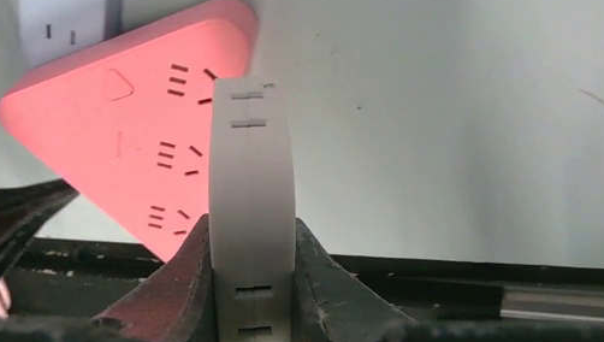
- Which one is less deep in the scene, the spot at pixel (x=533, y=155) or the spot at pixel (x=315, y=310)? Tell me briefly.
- That would be the spot at pixel (x=315, y=310).
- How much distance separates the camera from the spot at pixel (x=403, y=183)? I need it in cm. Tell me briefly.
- The camera is 25.6 cm from the spot at pixel (x=403, y=183).
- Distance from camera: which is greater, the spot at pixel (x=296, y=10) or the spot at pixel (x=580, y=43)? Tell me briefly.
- The spot at pixel (x=296, y=10).
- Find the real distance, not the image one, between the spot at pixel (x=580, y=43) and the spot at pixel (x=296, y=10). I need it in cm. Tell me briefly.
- I get 11.5 cm.
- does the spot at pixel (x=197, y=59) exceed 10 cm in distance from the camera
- yep
